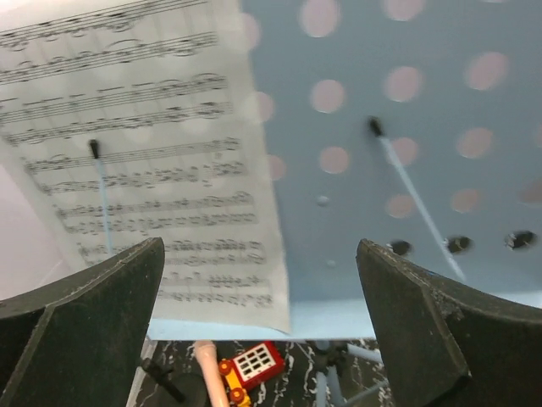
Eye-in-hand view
If grasping right here misses the stand leg at (320, 377), should the retry be further to the left or right in the camera view?
right
If the arm swaps the places of the stand leg at (320, 377) and the page at (146, 78), which way does the page at (146, 78) travel in the image, right or left?
right
Would the lens need a longer focus distance for the stand leg at (320, 377) than for the page at (146, 78)?
yes
If a wipe transition reveals the image starting from the right edge, is the gripper revealed before or after the page at (146, 78)?
before
In image coordinates where y increases downward, which object has the bigger y value: the page at (146, 78) or the stand leg at (320, 377)?
the stand leg
